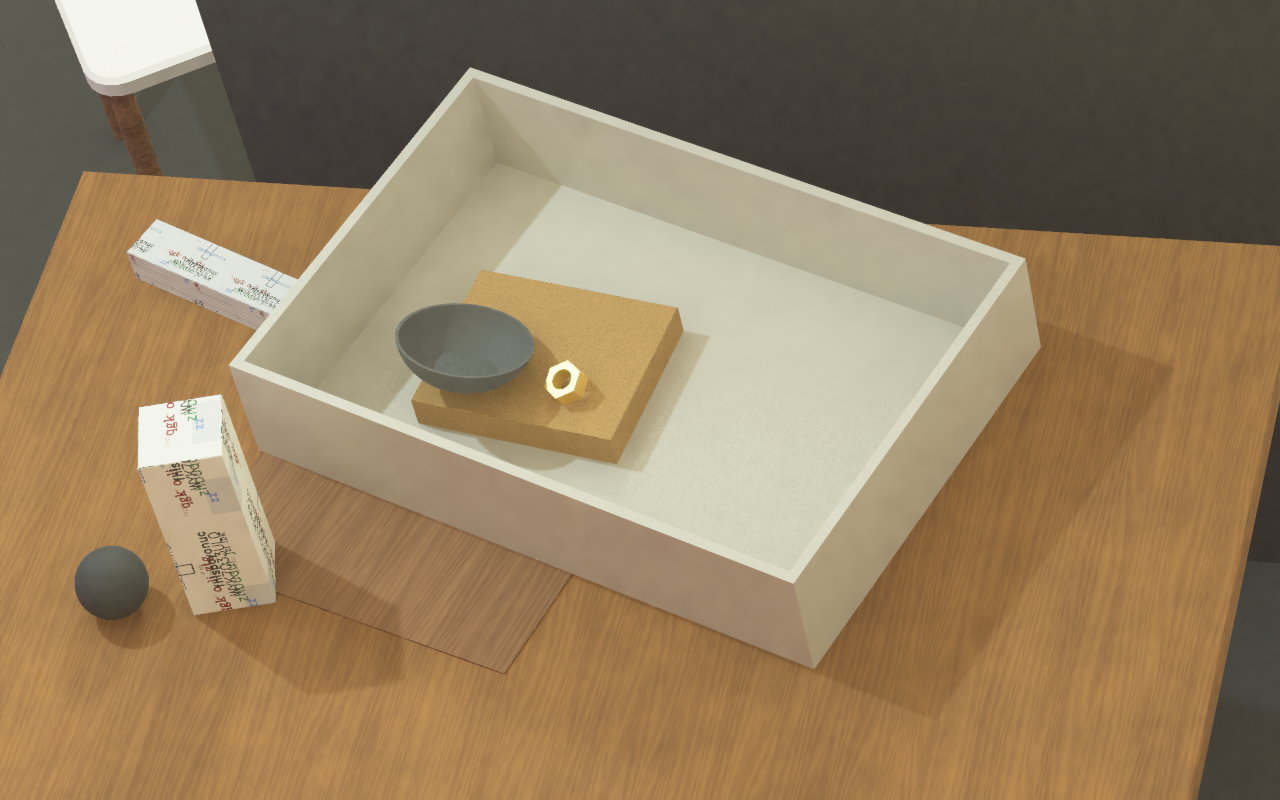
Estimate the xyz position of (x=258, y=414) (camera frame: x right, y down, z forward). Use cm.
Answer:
(-34.6, 1.3, 469.0)

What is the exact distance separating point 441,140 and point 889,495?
24.29 inches

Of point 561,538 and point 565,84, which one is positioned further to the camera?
point 565,84

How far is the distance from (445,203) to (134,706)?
0.60 metres

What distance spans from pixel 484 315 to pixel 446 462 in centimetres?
21.3

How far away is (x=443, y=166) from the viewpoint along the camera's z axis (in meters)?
4.84

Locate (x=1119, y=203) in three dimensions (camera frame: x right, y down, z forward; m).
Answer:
(0.482, -0.198, 5.205)

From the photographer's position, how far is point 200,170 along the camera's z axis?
6.27 metres

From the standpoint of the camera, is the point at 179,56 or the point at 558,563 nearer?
the point at 558,563

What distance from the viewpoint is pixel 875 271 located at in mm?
4698

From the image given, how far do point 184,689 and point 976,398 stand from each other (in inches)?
29.37

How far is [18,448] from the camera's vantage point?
4.80 meters

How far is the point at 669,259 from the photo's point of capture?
4.80m

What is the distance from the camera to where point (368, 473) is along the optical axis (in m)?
4.66

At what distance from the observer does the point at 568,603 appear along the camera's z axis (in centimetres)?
456.3

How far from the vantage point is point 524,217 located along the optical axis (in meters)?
4.87
